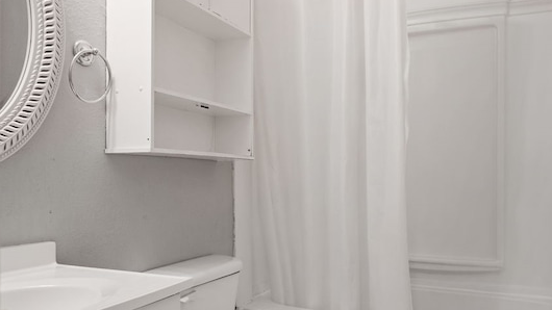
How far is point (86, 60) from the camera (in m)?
1.337
